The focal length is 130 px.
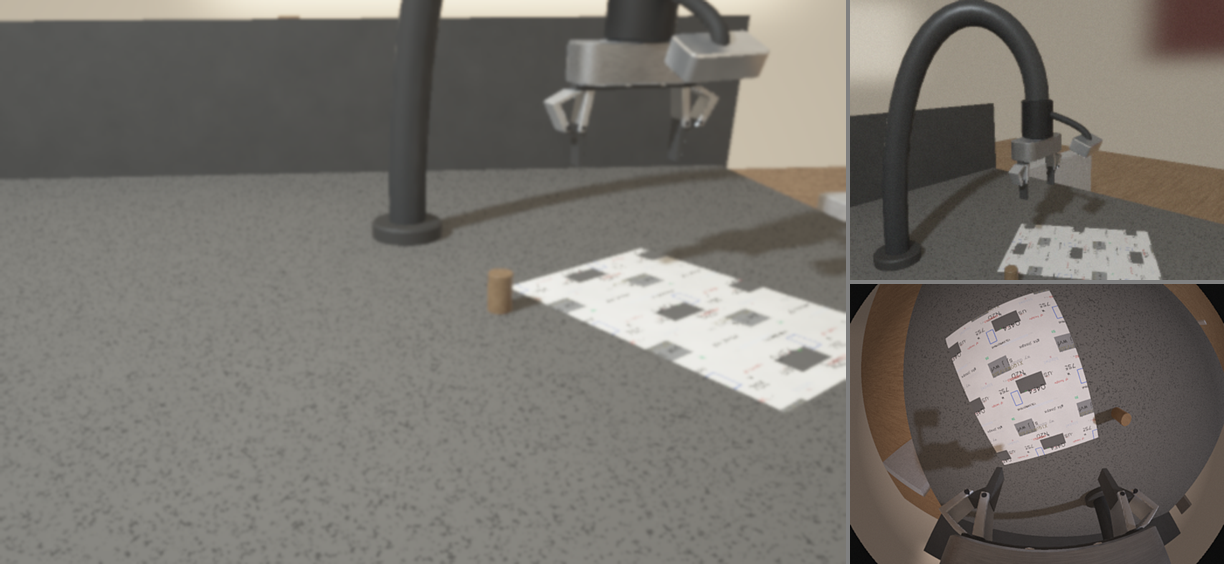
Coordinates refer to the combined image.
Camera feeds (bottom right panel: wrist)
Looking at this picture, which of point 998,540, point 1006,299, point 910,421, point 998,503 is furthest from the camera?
point 998,540

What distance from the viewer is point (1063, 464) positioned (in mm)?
275

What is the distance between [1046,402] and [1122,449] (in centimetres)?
20.8

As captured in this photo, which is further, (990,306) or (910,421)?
(910,421)

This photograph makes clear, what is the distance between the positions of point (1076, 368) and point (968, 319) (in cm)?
21.6

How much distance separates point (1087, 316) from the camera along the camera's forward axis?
15.8 centimetres

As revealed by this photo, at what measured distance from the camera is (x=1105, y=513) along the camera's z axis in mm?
244

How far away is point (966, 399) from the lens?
22.4cm

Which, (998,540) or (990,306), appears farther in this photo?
(998,540)

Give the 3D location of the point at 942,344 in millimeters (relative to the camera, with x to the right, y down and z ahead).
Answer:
(-185, -155, 179)

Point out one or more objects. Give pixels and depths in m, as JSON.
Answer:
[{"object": "cylinder", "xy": [1121, 416], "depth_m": 0.190}]

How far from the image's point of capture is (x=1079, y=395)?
21.5 cm

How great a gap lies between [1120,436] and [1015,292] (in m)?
0.348

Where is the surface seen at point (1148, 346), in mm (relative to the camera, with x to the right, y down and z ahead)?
(224, -156, 165)

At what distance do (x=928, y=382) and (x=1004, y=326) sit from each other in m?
0.200

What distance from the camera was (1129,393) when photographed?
0.680 feet

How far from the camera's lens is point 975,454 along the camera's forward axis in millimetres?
274

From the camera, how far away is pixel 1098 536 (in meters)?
0.461
